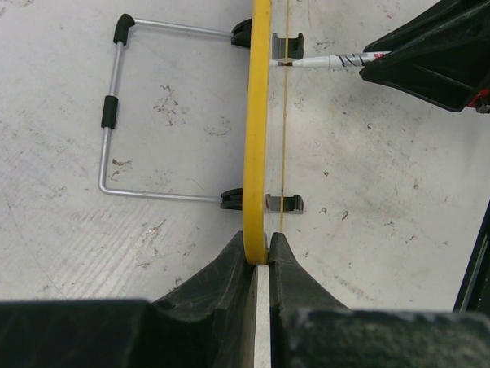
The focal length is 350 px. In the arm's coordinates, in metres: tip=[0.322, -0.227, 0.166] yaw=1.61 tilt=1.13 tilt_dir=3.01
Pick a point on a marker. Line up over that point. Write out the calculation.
Marker: pixel (356, 60)
Where the gripper would land: (206, 257)
Offset right in the image ≈ 0.093 m
Offset up in the image ≈ 0.146 m
Image right, in the arm's axes = (cos(yaw), sin(yaw)) = (cos(1.61), sin(1.61)) = (-0.039, 0.999)
Image up, in the arm's axes = (-sin(yaw), cos(yaw)) = (-0.999, -0.039)
Move = offset right · image right + offset up · image up = 0.093 · (-0.039, 0.999) + 0.146 · (-0.999, -0.039) = (-0.149, 0.087) m
Target = tip + move = (0.322, -0.227) + (-0.149, 0.087) = (0.173, -0.140) m
Distance to move = √((-0.149)² + 0.087²) = 0.173 m
Lined up to begin with (within 0.02 m)? 0.173 ≥ 0.02, so no
